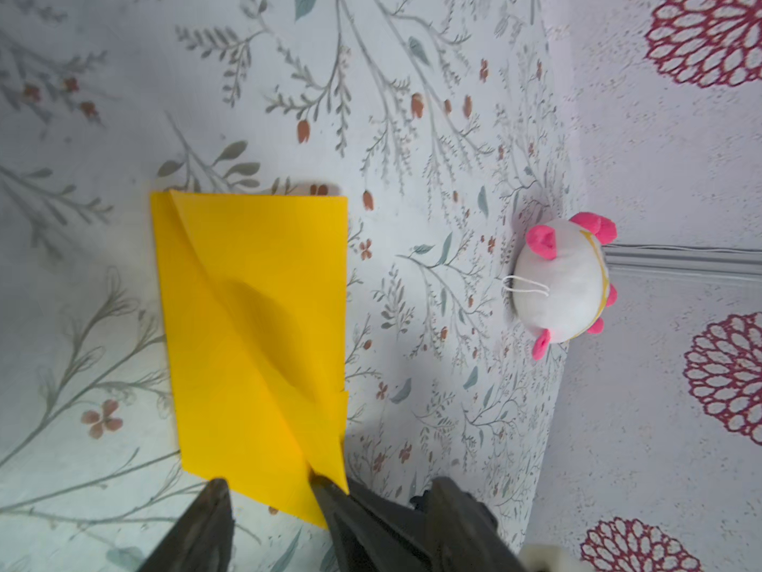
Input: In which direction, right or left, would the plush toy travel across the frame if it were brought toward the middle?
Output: Left
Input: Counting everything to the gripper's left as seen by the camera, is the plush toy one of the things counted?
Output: No
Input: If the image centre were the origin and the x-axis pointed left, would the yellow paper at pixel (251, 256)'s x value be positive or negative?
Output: Positive
